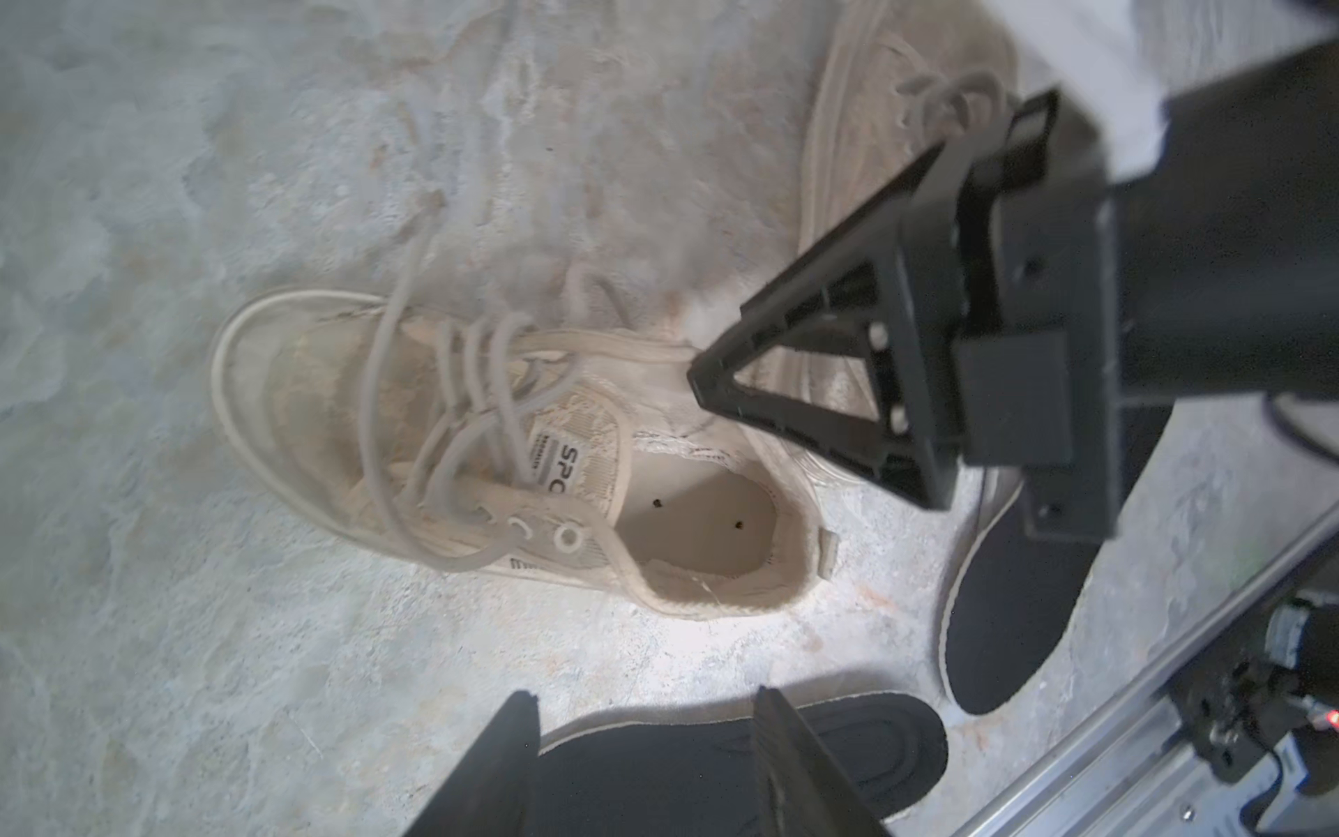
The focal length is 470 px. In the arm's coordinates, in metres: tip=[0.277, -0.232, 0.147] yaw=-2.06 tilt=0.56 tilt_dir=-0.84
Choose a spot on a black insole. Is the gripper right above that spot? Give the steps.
Black insole: pixel (1020, 588)
Going straight down, the gripper lands at: (591, 567)
Gap right in the image ≈ 0.243 m
Gap up in the image ≈ -0.021 m
Image right, in the arm's axes = (cos(yaw), sin(yaw)) = (cos(-2.06), sin(-2.06)) = (-0.470, -0.883)
Image up, in the arm's axes = (-sin(yaw), cos(yaw)) = (0.883, -0.470)
Move = gap right * image right + gap up * image up = 0.243 * (-0.470, -0.883) + (-0.021) * (0.883, -0.470) = (-0.133, -0.205) m
Target = tip + move = (0.277, -0.232) + (-0.133, -0.205) = (0.144, -0.437) m
Length of the move = sqrt((-0.133)^2 + (-0.205)^2) = 0.244 m
Lined up (within 0.02 m)? 0.244 >= 0.02, so no
